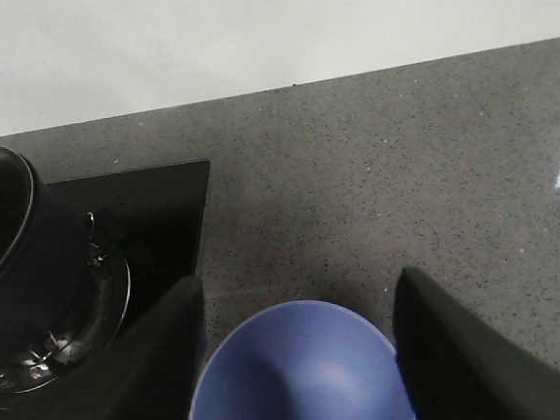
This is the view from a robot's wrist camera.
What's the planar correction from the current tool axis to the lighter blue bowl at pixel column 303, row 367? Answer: right: 0.3 cm, down: 19.9 cm
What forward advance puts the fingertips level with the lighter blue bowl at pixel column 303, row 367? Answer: 19.9 cm
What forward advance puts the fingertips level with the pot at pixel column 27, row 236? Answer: 21.2 cm
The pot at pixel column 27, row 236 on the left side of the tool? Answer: yes
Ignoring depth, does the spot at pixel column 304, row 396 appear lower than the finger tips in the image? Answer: yes
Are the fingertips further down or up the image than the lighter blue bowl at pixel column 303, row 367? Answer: up
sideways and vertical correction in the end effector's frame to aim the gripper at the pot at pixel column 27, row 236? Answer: left: 19.6 cm, down: 9.0 cm
